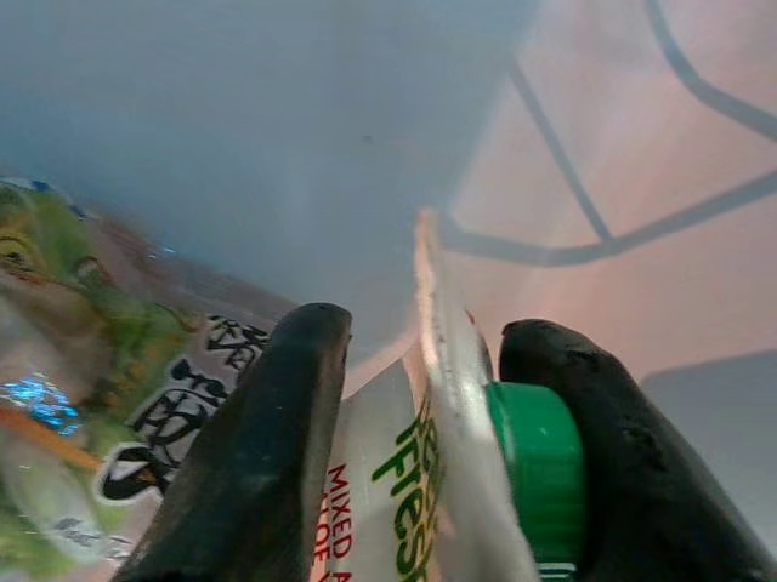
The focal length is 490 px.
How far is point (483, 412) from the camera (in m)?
0.068
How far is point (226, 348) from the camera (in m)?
0.161
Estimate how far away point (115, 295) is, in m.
0.132
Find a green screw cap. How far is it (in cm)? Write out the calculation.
Position in the image: (536, 427)
Endpoints: (511, 484), (584, 465)
Apparent size = √((584 − 511)² + (484 − 465)²) = 75 px
Physical size ≈ 1.0 cm
Distance from the camera = focal length × physical size / apparent size = 490 × 1.0 / 75 = 6.5 cm
